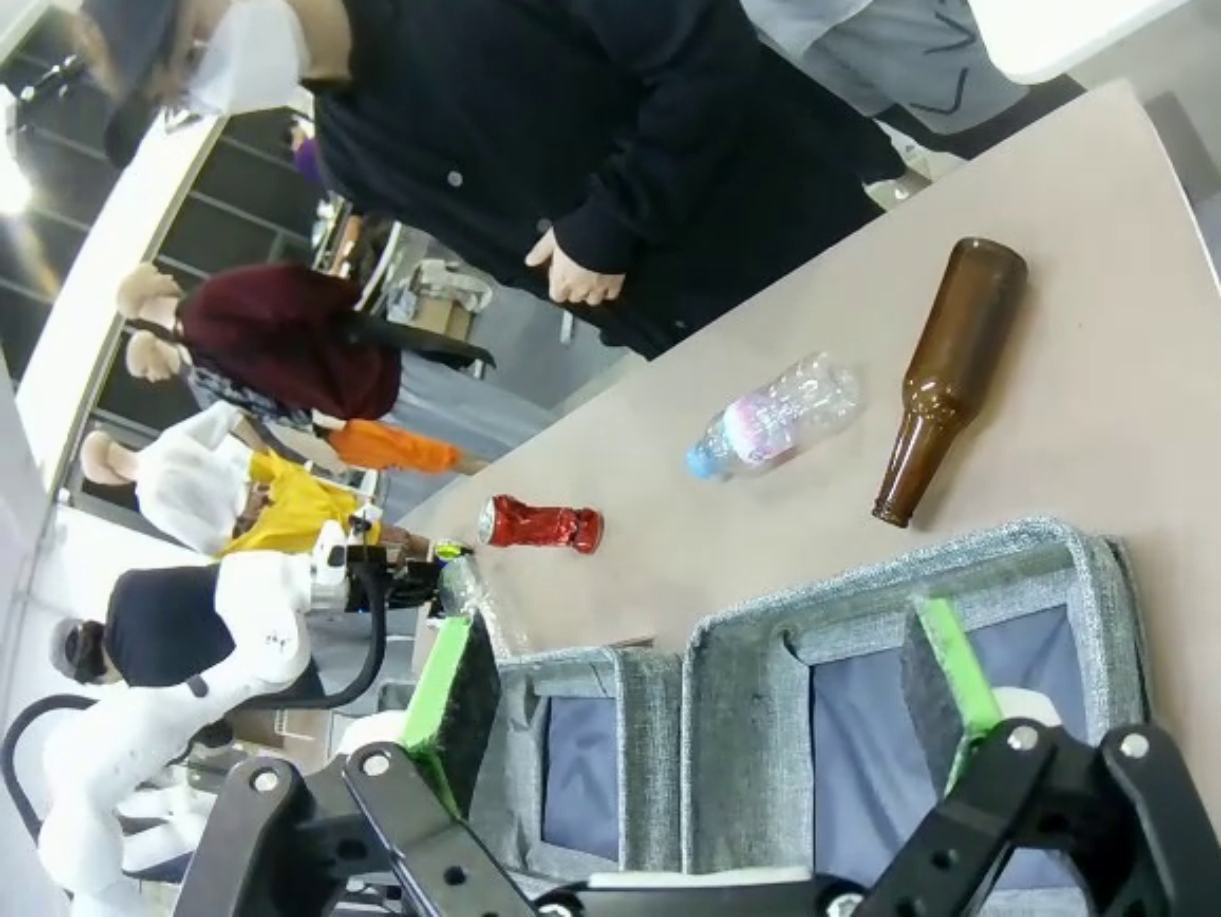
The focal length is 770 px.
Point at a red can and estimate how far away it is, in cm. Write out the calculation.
Pixel: (539, 520)
Endpoints: (480, 519), (602, 528)
Apparent size = sqrt((602 - 480)^2 + (528 - 519)^2) = 122 px
Actual size ≈ 13.3 cm
Distance = focal length * actual size / apparent size = 770 * 13.3 / 122 = 83.9 cm
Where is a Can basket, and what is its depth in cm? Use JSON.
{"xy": [1057, 539], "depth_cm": 33.6}
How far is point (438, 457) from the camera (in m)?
2.764
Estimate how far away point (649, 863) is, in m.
0.509
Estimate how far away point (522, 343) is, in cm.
372.0
